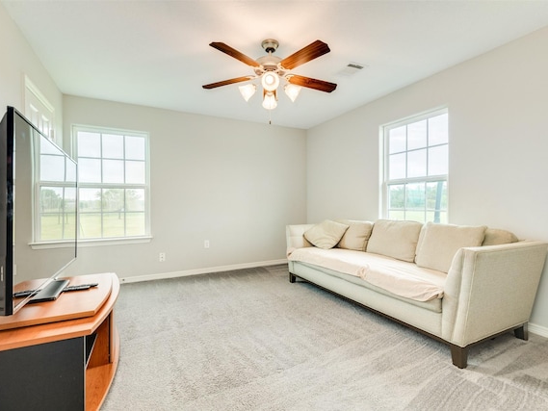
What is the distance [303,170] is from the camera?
522 cm

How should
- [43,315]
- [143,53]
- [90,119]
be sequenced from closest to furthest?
[43,315], [143,53], [90,119]

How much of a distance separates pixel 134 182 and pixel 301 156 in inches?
111

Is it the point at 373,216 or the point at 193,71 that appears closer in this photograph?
the point at 193,71

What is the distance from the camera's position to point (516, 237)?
7.73 ft

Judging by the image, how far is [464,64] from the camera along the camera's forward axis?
2740mm

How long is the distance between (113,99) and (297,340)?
3677 mm

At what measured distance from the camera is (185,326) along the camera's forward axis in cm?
251

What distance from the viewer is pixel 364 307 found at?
271cm

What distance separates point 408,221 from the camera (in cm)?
312

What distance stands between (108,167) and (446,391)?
4233 mm

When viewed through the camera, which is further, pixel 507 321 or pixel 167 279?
pixel 167 279

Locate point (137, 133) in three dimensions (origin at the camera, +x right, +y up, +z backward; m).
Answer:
(-1.91, 1.01, -3.97)

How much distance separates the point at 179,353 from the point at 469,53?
3.58 m

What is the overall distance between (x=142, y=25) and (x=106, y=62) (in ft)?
2.66

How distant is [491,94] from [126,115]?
4220 mm

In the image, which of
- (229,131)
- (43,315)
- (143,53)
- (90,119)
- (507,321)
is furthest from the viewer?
(229,131)

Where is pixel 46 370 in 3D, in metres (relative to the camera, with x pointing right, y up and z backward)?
(-1.00, -0.73, -1.26)

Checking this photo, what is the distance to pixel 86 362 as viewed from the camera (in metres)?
1.41

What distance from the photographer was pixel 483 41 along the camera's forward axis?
2.40 metres

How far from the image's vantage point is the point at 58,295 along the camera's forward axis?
166cm

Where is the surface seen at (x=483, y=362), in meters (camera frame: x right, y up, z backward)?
(1.43, -1.07, -1.90)

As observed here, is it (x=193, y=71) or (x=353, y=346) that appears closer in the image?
(x=353, y=346)
